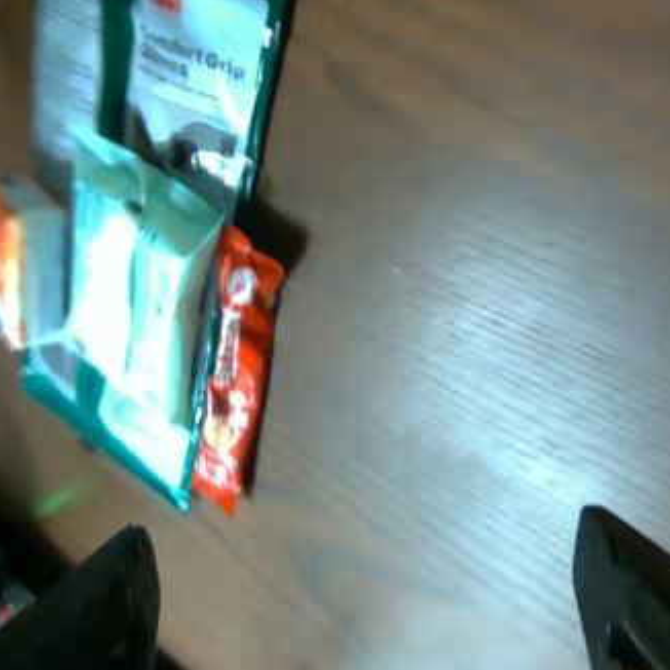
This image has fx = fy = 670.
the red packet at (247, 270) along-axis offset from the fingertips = 18.6 cm
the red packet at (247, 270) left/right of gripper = left
